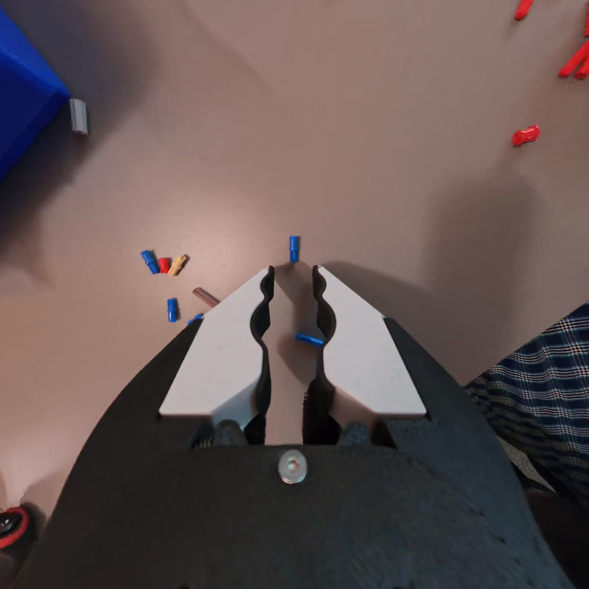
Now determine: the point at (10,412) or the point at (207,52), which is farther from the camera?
the point at (10,412)
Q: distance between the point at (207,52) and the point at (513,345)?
25 cm
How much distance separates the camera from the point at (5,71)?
11 cm
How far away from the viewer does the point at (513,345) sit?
15 cm
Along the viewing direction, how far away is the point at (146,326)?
18 cm
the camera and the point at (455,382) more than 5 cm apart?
yes
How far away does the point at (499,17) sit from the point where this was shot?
12 cm
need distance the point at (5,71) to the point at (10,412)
24 cm
